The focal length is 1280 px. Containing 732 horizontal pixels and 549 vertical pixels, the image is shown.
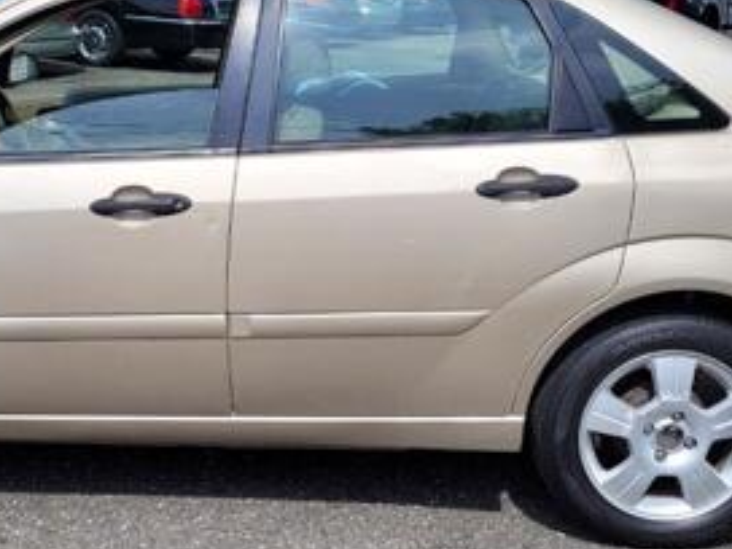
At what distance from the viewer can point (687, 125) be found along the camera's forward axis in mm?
3683

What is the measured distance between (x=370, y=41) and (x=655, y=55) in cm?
78

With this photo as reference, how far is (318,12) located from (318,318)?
0.86 metres

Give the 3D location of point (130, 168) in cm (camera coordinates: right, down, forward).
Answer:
(-64, -29, 344)

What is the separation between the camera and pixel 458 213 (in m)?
3.51

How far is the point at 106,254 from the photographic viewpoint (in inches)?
134

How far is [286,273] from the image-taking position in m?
3.47

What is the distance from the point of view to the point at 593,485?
375 cm

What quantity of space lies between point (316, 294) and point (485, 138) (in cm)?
63

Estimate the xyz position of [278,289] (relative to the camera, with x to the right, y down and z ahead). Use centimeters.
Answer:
(-24, 4, 348)

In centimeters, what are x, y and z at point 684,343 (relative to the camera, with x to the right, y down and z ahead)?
(86, 19, 369)

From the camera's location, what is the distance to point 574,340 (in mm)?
3717

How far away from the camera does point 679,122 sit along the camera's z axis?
3.69 metres

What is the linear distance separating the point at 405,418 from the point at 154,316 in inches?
30.5

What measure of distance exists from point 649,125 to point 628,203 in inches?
9.6

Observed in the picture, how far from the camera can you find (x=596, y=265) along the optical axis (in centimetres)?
360

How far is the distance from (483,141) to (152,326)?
104 centimetres

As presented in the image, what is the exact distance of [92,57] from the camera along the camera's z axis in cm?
374
